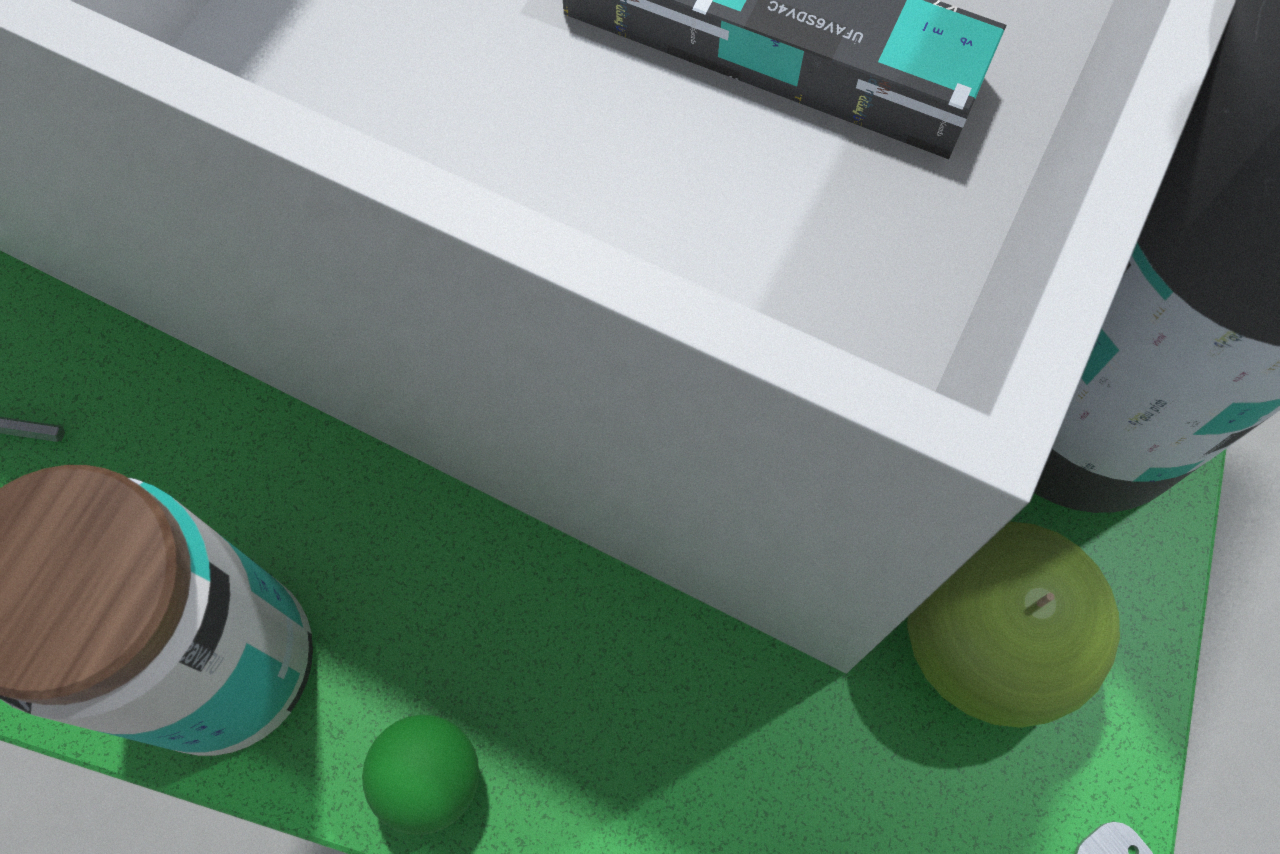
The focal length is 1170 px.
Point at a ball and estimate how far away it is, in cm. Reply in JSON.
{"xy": [420, 774], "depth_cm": 38.8}
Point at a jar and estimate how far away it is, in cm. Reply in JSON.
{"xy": [140, 617], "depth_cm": 30.7}
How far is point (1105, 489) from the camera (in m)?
0.435
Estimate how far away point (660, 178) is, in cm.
51.0
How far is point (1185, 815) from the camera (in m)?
1.100
